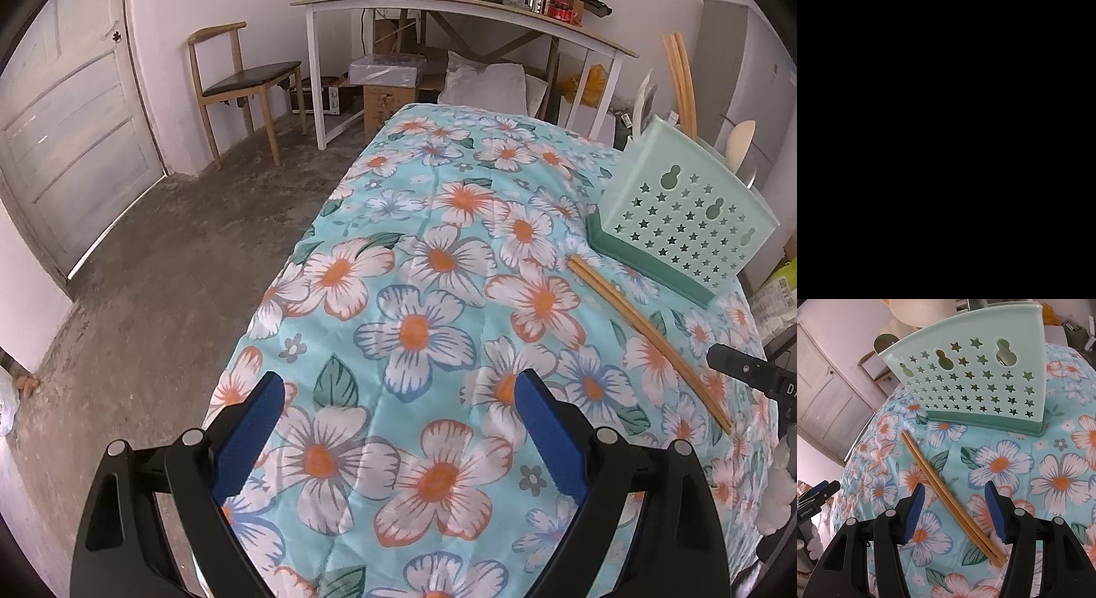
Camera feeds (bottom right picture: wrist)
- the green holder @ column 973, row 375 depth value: 12cm
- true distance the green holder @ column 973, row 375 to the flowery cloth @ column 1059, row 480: 13cm
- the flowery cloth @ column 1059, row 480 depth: 10cm
